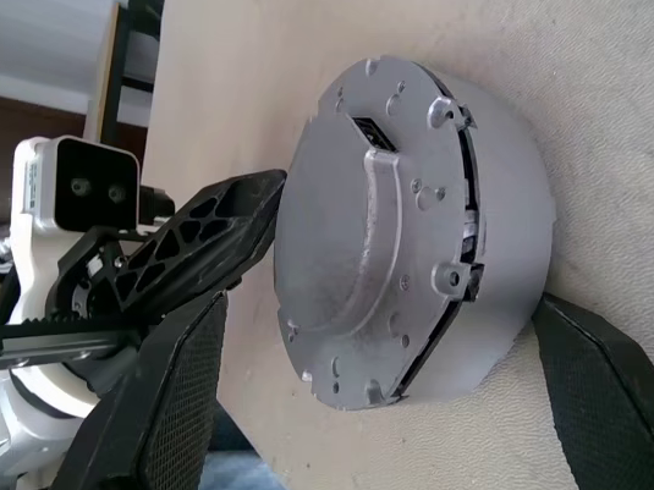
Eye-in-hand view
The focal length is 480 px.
Along the viewing direction, how far away is the point at (x=254, y=252)?
=> 6.0 inches
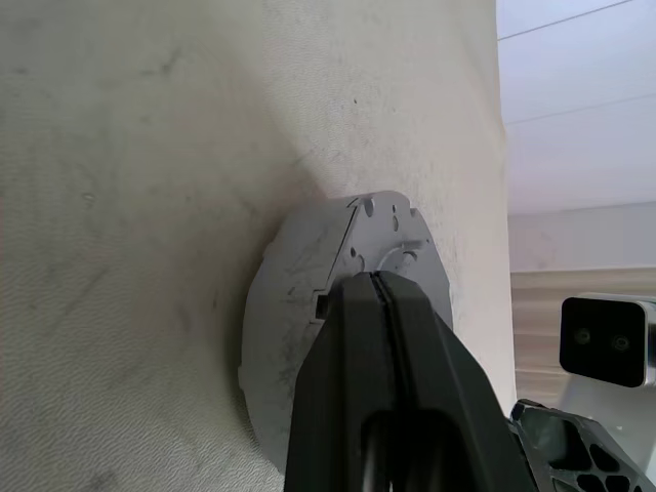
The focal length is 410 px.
Along the viewing direction, how far away is the point at (x=373, y=355)?
=> 2.5 inches
